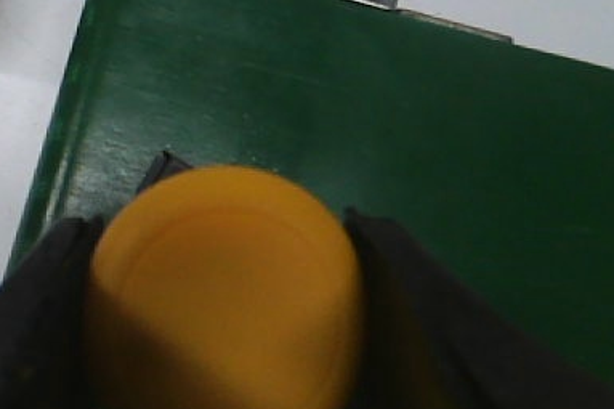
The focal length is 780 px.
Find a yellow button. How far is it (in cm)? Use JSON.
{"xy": [225, 294], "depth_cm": 10.6}
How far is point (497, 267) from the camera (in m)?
0.199
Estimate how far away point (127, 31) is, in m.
0.201
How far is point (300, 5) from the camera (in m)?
0.206
